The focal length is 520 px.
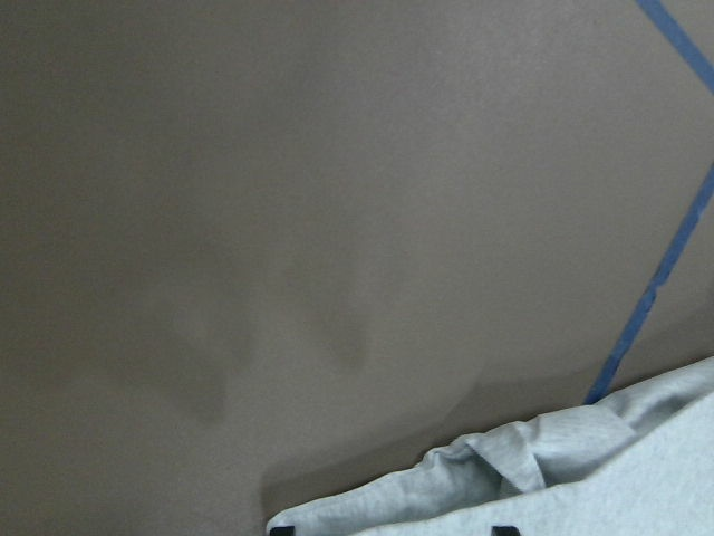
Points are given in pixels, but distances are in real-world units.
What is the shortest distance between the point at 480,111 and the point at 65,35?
0.151 metres

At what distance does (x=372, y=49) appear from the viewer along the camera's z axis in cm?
19.2

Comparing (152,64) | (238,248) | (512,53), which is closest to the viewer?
(152,64)

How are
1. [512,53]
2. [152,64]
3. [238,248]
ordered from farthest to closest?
[512,53] > [238,248] > [152,64]

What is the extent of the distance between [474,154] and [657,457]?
17.8 cm

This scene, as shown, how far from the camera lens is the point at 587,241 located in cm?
24.3

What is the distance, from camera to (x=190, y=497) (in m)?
0.200

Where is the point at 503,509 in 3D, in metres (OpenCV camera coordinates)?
(0.064, 0.105, 0.228)

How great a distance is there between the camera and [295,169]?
7.54 inches

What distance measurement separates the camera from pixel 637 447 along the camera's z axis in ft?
0.824

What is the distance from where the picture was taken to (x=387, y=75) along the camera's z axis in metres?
0.197

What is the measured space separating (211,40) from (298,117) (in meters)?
0.038

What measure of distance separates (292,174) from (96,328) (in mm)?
87

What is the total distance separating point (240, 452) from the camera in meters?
0.203

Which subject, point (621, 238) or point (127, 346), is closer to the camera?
point (127, 346)

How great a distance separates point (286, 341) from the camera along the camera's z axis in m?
0.201

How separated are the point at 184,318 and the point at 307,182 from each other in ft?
0.218

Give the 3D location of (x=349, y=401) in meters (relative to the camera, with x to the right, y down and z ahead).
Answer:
(-0.003, 0.054, 0.215)

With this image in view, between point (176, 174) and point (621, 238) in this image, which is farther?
point (621, 238)

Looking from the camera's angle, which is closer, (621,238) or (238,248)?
(238,248)

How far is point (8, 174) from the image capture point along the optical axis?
16.2cm

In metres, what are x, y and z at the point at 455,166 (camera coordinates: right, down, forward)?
(0.040, -0.043, 0.214)

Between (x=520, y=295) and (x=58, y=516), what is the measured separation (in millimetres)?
203
